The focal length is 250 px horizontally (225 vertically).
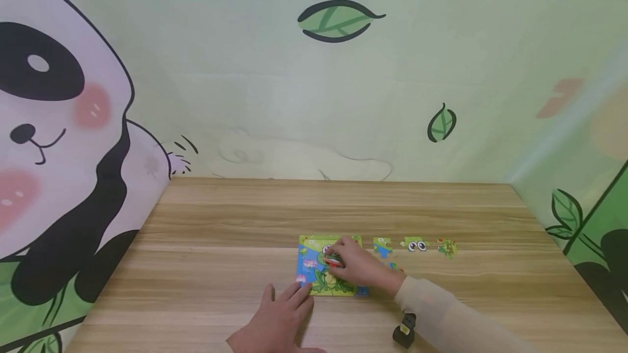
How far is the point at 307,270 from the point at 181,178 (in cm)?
47.5

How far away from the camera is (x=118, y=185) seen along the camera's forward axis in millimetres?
528

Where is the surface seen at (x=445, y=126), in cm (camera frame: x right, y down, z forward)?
(29.4, -12.9, 58.7)

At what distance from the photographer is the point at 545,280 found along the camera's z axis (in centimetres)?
53.2

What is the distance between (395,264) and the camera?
56.0 cm

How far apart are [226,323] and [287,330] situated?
0.503 feet

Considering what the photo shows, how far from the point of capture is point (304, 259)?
1.861 ft

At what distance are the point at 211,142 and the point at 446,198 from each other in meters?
0.653

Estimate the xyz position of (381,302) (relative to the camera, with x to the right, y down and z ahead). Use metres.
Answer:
(0.126, 0.278, 0.505)

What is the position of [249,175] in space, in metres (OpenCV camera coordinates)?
(-0.200, -0.002, 0.742)

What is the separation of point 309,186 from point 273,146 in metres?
0.170

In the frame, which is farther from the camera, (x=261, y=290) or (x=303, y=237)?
(x=303, y=237)

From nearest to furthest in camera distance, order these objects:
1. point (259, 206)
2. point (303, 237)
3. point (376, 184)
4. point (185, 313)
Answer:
1. point (185, 313)
2. point (303, 237)
3. point (259, 206)
4. point (376, 184)

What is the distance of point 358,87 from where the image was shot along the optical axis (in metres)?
0.575

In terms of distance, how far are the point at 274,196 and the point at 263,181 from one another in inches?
2.99

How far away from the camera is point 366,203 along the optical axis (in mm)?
690

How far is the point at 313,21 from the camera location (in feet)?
1.368

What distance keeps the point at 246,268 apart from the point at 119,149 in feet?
1.269

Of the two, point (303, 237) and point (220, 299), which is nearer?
point (220, 299)

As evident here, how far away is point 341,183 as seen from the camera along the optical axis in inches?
29.44

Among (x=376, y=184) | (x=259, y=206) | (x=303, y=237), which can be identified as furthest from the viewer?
(x=376, y=184)

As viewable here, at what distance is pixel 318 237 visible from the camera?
607 millimetres

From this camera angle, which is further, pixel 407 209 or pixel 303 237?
pixel 407 209
